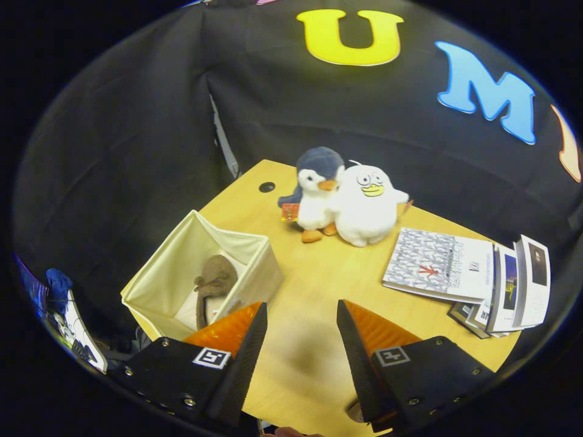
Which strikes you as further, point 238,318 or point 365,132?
point 365,132

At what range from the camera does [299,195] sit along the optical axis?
44.5 centimetres

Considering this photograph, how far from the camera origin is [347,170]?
425mm

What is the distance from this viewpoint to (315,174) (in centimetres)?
37.4

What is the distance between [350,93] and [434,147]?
0.320 meters

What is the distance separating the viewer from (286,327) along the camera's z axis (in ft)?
1.171

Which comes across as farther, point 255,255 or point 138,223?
point 138,223

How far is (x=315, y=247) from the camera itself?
0.488 metres

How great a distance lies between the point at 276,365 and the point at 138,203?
88.7cm

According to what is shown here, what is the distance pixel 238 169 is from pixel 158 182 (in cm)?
48.3

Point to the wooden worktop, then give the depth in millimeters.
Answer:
(321, 285), 415 millimeters

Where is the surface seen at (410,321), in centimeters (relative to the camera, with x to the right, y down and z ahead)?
(24.6, 24.7, 31.0)

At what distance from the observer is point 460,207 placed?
19.77 inches

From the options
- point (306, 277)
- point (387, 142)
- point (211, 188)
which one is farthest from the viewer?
point (211, 188)

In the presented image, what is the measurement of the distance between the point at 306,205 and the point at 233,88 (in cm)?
72.3

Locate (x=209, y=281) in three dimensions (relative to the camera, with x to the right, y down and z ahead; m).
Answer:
(-0.197, 0.169, 0.423)

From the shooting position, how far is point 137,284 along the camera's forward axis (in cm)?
29.5

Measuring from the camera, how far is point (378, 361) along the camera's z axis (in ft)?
0.188
